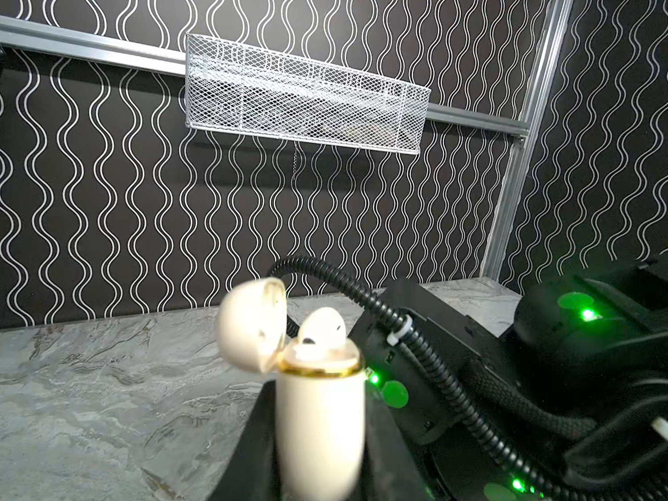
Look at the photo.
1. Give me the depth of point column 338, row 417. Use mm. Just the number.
67
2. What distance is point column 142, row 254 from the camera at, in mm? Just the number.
522
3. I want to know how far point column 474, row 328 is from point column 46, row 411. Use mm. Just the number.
455
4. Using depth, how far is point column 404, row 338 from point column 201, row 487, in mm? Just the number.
274
